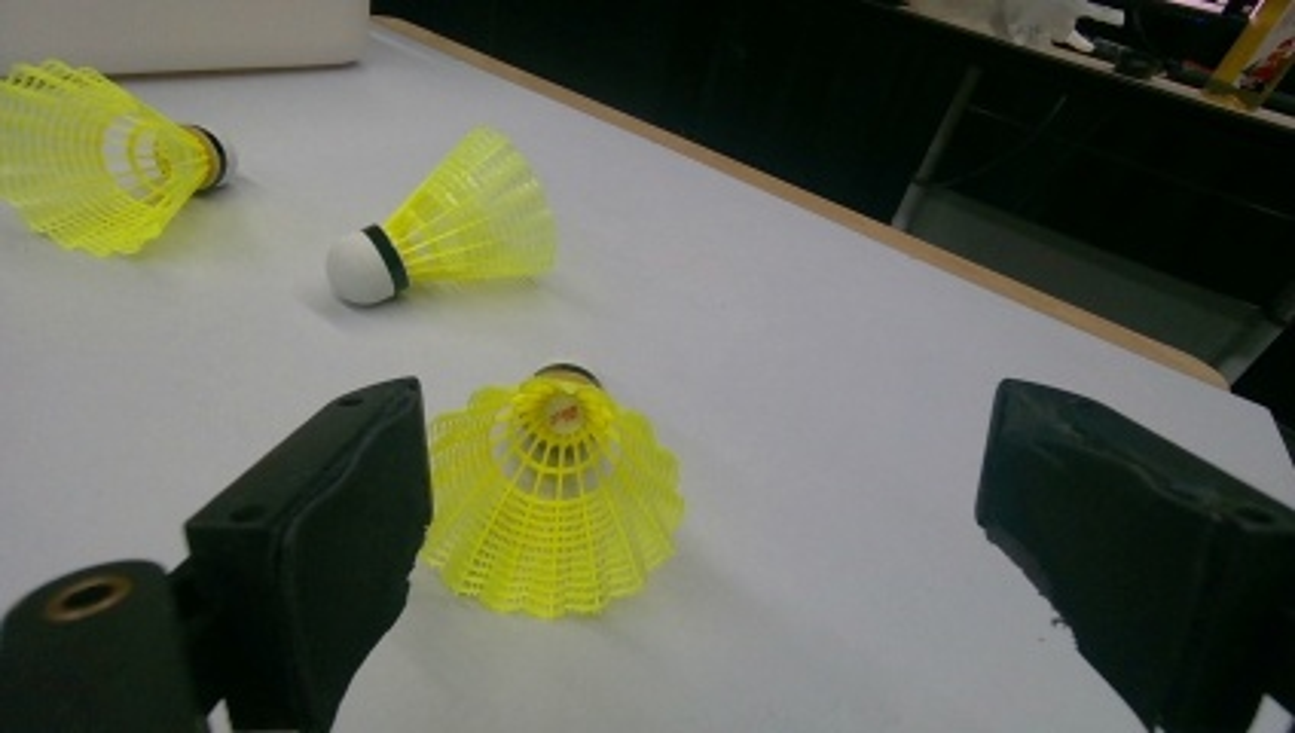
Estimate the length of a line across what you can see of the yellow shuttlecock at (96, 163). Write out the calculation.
Actual size ~ 6.0 cm
Edge pixels: (56, 238), (133, 96)
Apparent size = sqrt((133 - 56)**2 + (238 - 96)**2) = 162 px
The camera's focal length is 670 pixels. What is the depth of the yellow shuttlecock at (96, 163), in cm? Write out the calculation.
Depth = focal length * actual size / apparent size = 670 * 6.0 / 162 = 24.8 cm
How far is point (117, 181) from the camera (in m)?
0.25
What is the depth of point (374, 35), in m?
0.55
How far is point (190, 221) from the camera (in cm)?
27.0
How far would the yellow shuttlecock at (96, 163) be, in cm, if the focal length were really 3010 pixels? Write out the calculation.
Depth = focal length * actual size / apparent size = 3010 * 6.0 / 162 = 111.5 cm
